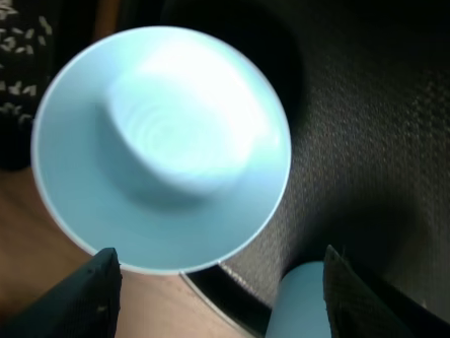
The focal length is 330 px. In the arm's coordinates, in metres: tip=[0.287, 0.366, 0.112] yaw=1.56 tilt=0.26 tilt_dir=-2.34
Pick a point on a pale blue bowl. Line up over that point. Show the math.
Pale blue bowl: pixel (160, 141)
Going straight down, the gripper lands at: (254, 177)
Gap right in the picture ≈ -0.057 m
Gap up in the picture ≈ 0.015 m
Picture right, in the arm's axes = (cos(yaw), sin(yaw)) = (cos(1.56), sin(1.56)) = (0.011, 1.000)
Picture up, in the arm's axes = (-sin(yaw), cos(yaw)) = (-1.000, 0.011)
Move = gap right × picture right + gap up × picture up = -0.057 × (0.011, 1.000) + 0.015 × (-1.000, 0.011) = (-0.016, -0.057) m
Goal = tip + move = (0.287, 0.366) + (-0.016, -0.057) = (0.271, 0.309) m
Distance to move = √((-0.016)² + (-0.057)²) = 0.059 m
Lined up before moving (within 0.02 m)? 0.059 ≥ 0.02, so no
